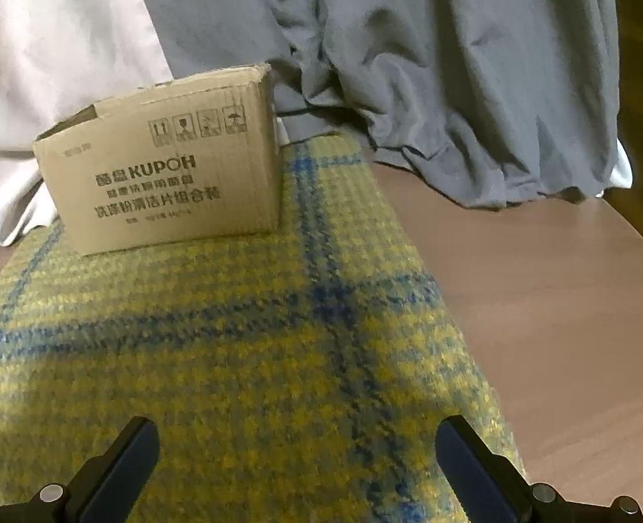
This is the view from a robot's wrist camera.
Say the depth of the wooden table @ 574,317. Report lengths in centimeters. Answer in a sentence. The wooden table @ 574,317 appears at a camera distance of 25.3 cm.
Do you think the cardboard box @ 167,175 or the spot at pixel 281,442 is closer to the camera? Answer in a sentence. Of the cardboard box @ 167,175 and the spot at pixel 281,442, nearest the camera position is the spot at pixel 281,442.
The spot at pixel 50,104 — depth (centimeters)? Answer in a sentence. The depth of the spot at pixel 50,104 is 37.8 cm.
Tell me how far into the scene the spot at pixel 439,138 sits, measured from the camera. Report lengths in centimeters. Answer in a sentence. Seen from the camera, the spot at pixel 439,138 lies at a depth of 45.0 cm.
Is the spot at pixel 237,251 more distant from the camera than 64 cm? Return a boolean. False
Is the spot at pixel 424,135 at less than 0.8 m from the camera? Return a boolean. True
